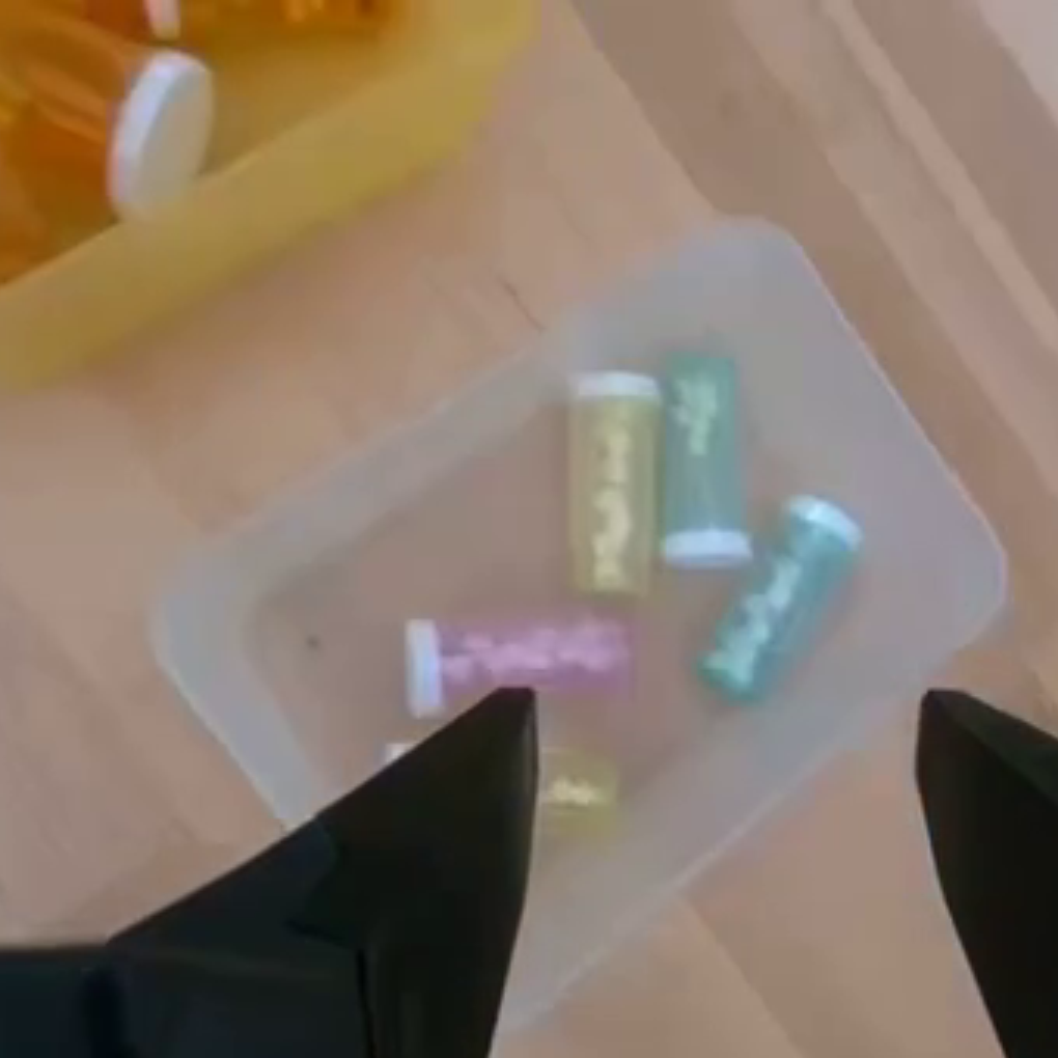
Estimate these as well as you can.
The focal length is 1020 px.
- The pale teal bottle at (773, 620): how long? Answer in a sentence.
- It's about 67 mm long.
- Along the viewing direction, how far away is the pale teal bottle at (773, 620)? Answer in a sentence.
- Its depth is about 311 mm.
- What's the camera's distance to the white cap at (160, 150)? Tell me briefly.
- About 246 mm from the camera.
